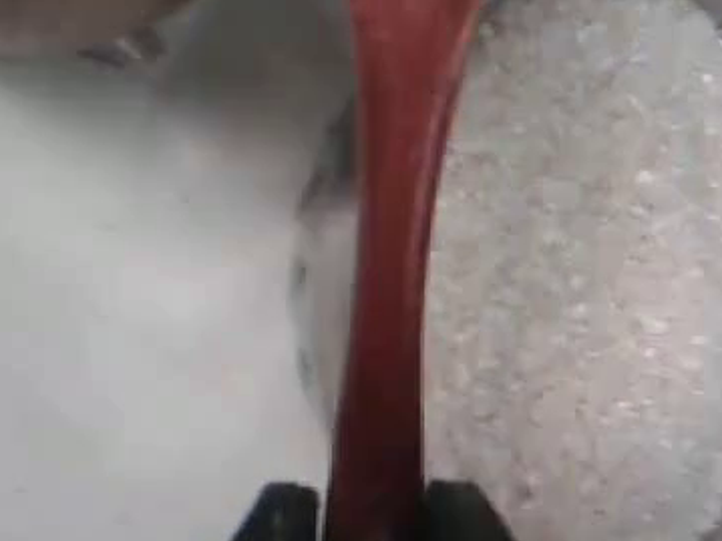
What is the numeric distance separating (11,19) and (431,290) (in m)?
0.079

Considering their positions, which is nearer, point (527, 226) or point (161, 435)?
point (527, 226)

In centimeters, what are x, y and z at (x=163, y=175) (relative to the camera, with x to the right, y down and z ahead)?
(-4.1, -1.9, 20.6)

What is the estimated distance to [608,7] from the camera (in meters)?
0.186

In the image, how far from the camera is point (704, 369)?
0.213m

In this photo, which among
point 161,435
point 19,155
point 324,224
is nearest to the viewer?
point 324,224

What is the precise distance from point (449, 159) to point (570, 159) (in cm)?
3.1

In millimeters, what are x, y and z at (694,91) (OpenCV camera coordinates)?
(70, -37, 207)

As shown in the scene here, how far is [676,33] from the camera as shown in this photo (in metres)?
0.201

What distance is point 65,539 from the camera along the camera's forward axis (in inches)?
8.07

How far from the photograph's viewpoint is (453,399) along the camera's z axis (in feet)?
0.588

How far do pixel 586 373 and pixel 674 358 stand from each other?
0.022 metres

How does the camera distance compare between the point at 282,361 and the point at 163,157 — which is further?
the point at 282,361

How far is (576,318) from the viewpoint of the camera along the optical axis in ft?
0.658

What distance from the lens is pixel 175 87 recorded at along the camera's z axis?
8.06 inches

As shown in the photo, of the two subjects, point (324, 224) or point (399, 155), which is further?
point (324, 224)

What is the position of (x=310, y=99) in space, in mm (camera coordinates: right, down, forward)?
(-11, -38, 220)

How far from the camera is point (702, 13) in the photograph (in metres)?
0.206

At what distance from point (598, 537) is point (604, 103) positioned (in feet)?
0.284

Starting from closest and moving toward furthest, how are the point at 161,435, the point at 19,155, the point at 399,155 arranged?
the point at 399,155, the point at 19,155, the point at 161,435

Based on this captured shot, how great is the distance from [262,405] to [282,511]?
0.120m

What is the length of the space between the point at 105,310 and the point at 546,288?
0.089m

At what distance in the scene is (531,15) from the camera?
6.81 inches
